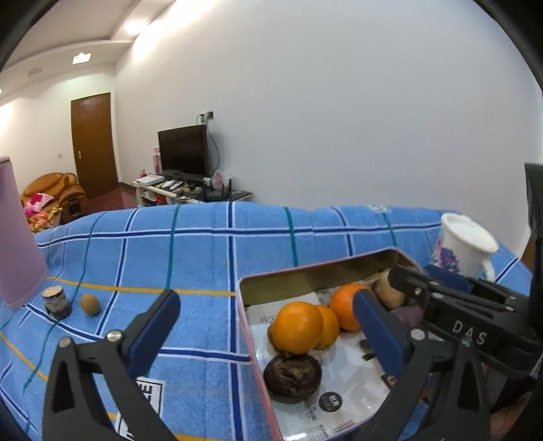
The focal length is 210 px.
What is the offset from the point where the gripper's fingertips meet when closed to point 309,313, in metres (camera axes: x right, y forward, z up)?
(0.031, 0.006, -0.023)

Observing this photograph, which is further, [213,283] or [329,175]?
[329,175]

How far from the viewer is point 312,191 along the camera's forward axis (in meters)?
1.29

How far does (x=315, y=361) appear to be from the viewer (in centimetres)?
13.0

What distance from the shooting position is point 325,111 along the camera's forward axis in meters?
1.02

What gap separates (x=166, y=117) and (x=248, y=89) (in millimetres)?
1213

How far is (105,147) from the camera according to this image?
2985mm

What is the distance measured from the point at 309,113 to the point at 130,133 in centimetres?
302.9

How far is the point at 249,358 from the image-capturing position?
6.23 inches

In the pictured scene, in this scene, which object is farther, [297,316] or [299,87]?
[299,87]

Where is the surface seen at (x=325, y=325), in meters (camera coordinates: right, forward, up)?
(0.049, 0.154, -0.077)

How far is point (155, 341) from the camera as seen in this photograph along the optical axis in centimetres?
7.4

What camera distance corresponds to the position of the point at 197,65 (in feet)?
4.51

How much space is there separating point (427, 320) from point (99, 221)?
0.41 m

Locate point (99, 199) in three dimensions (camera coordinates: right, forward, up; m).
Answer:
(-3.178, 3.009, 0.630)

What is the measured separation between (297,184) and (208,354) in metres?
1.28

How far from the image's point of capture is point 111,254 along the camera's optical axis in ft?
0.78

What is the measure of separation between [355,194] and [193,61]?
1843 mm

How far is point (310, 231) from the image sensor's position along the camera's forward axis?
0.873 feet

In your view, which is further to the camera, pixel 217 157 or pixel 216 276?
pixel 217 157

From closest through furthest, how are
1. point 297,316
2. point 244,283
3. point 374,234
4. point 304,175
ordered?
point 297,316
point 244,283
point 374,234
point 304,175

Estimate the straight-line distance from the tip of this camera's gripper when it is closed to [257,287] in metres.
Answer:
0.07

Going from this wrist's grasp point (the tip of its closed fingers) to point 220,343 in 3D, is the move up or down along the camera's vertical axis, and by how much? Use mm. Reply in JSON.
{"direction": "down", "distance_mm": 67}

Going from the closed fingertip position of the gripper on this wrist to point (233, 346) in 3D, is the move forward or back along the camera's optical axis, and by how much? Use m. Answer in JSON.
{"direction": "forward", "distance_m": 0.037}

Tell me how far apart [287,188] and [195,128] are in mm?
914

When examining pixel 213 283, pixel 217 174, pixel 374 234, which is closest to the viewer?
pixel 213 283

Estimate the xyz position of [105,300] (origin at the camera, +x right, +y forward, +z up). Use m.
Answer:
(-0.204, 0.196, -0.086)
